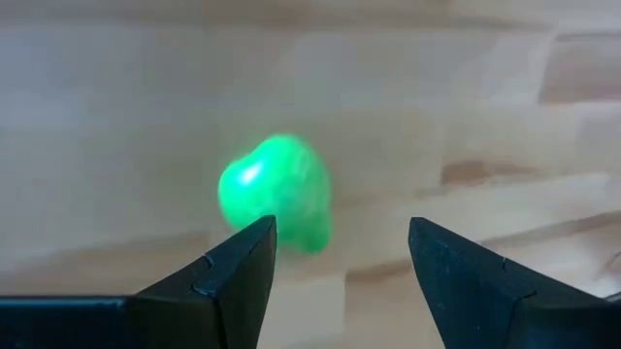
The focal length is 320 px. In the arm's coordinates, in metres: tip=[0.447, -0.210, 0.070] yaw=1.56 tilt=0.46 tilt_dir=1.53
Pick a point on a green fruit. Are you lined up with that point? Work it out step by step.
Green fruit: at (275, 182)
Going straight down, the gripper lands at: (307, 202)
Error right in the picture ≈ -0.013 m
Error up in the picture ≈ 0.010 m
Picture right, in the arm's axes = (cos(yaw), sin(yaw)) = (cos(1.56), sin(1.56)) = (0.011, 1.000)
Picture up, in the arm's axes = (-sin(yaw), cos(yaw)) = (-1.000, 0.011)
Move = error right · picture right + error up · picture up = -0.013 · (0.011, 1.000) + 0.010 · (-1.000, 0.011) = (-0.010, -0.013) m
New position = tip + move = (0.447, -0.210) + (-0.010, -0.013) = (0.437, -0.223) m
Length of the move = √((-0.010)² + (-0.013)²) = 0.016 m
Lined up (within 0.02 m)? 0.016 < 0.02, so yes
